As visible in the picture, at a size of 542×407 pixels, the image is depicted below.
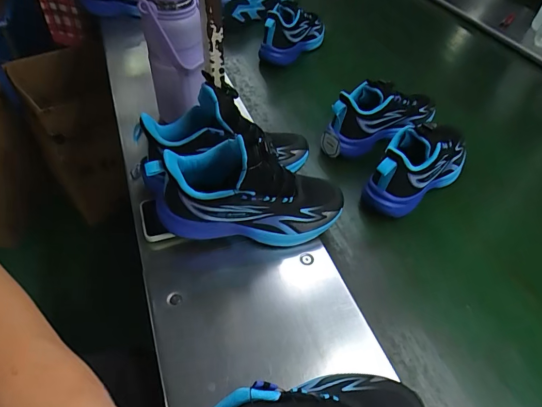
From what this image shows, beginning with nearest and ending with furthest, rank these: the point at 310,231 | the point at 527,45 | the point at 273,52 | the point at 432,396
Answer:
1. the point at 432,396
2. the point at 310,231
3. the point at 273,52
4. the point at 527,45

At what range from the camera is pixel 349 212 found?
1.924 ft

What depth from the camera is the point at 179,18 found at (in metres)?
0.549

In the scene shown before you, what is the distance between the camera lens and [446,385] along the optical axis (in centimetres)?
42.2

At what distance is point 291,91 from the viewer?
2.856 ft

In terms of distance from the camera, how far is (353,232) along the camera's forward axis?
0.563 metres

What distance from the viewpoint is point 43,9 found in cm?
124.7

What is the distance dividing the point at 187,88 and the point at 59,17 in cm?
90.2

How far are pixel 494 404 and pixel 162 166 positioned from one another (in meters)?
0.454

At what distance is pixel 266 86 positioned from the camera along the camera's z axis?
0.859 metres

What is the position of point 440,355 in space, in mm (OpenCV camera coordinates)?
(202, 181, 444)

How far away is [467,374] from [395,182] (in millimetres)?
257

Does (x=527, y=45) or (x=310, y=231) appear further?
(x=527, y=45)

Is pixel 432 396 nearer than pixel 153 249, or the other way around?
pixel 432 396

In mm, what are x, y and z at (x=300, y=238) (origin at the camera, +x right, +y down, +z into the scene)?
(40, 48, 510)

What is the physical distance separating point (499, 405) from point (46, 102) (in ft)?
4.157

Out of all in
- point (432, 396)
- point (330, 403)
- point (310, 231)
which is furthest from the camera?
point (310, 231)

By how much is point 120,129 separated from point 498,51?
116.4 centimetres

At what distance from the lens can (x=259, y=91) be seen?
32.49 inches

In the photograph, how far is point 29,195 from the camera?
1.318 metres

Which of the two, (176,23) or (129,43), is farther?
(129,43)

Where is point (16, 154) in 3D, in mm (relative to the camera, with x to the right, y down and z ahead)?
(-842, -162, 1241)

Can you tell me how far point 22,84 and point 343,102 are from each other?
3.292ft
